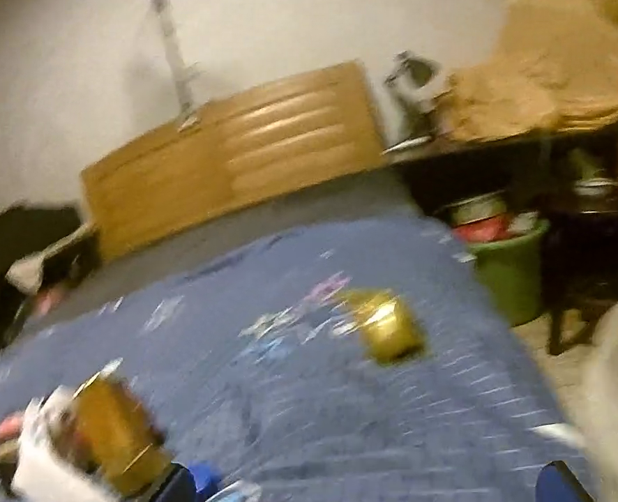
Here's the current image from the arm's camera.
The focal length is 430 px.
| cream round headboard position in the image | Not in the image. |
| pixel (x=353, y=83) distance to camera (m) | 1.8 |
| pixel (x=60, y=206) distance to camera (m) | 2.1 |
